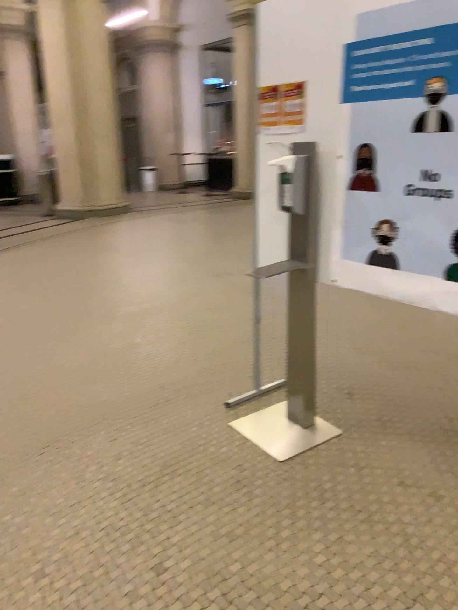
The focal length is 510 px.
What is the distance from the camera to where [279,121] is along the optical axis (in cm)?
226

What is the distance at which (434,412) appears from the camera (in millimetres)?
2613

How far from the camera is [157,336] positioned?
3.71m

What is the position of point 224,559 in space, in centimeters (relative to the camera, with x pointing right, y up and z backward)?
(-1, -89, -172)

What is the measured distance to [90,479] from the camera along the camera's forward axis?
7.04 feet

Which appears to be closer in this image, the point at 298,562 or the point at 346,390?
the point at 298,562

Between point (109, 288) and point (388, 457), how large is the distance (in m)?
3.36

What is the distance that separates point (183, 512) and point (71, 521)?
0.42 metres

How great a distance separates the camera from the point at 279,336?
370 cm

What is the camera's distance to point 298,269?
2242 millimetres

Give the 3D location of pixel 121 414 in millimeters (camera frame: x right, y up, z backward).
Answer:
(-560, -613, -2666)

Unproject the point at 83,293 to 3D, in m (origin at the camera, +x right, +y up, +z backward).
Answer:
(-1.37, 0.05, -4.81)

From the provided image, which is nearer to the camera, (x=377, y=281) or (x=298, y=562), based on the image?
(x=298, y=562)

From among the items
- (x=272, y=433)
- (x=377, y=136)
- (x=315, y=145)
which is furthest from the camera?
(x=272, y=433)

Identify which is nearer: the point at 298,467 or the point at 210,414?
the point at 298,467

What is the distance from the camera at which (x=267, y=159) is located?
7.81 ft

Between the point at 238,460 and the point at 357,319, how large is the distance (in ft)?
6.71

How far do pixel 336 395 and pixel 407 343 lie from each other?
3.24 ft

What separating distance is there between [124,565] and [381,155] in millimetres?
1718

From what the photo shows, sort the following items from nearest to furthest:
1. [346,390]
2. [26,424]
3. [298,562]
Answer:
[298,562], [26,424], [346,390]

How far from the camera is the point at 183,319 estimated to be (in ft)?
13.2

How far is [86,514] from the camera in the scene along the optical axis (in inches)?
76.2

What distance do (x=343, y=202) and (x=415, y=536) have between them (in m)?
1.29
